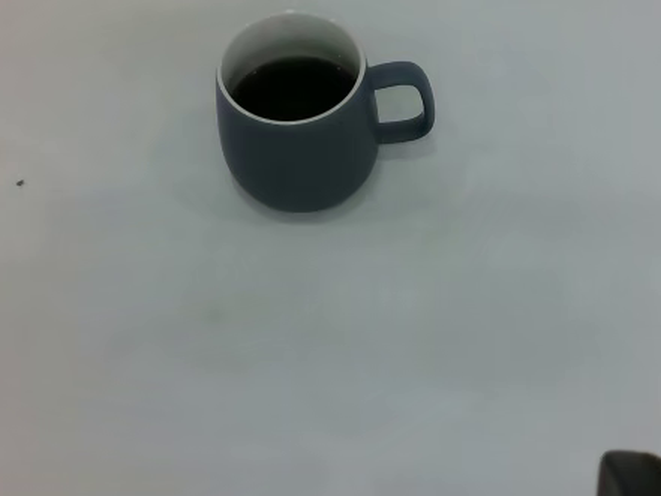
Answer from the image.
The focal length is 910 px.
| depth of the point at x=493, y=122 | 60.3 centimeters |
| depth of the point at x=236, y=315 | 52.9 centimeters |
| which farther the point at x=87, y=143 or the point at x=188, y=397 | the point at x=87, y=143 |
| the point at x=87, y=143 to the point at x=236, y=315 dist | 16.0 centimeters |
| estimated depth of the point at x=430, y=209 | 56.7 centimeters |
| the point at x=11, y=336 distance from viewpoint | 52.4 centimeters |
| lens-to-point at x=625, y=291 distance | 53.6 centimeters |
